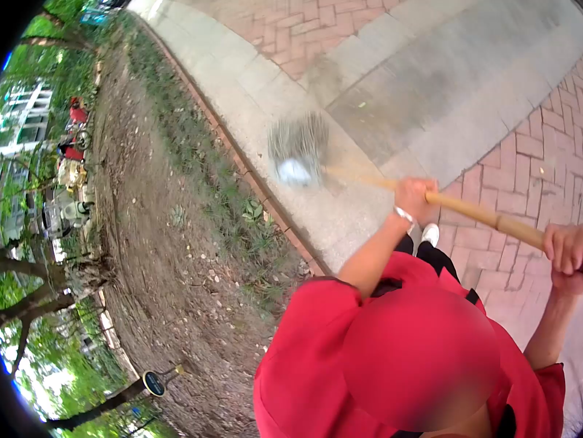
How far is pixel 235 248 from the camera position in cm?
149.9

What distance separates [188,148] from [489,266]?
2267 mm

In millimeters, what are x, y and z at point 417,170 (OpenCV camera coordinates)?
(656, -254, 1031)

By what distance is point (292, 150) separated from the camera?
108.9 centimetres

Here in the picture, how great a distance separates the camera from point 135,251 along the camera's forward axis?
80.08 inches

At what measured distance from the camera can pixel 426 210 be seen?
1.259ft

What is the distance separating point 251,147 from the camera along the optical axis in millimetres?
1463

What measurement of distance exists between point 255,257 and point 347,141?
0.923 metres

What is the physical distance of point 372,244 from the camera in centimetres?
41.3

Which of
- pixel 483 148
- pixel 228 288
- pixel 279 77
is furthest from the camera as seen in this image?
pixel 228 288

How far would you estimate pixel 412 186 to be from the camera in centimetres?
38.8

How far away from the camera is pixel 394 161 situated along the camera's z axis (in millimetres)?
1076

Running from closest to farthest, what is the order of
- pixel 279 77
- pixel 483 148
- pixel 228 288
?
pixel 483 148 < pixel 279 77 < pixel 228 288

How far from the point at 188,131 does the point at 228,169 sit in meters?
0.599

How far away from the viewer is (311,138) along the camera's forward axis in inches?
40.56

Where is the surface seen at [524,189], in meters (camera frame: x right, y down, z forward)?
(1.305, -0.162, 0.738)

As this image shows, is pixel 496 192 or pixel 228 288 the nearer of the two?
pixel 496 192

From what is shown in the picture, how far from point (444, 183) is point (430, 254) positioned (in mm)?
437

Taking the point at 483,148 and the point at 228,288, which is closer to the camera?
the point at 483,148

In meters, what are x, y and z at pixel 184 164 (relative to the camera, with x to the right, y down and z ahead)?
(-0.875, -0.430, 1.638)

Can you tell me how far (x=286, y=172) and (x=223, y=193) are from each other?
1.840 ft

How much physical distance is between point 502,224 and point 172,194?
2048 millimetres
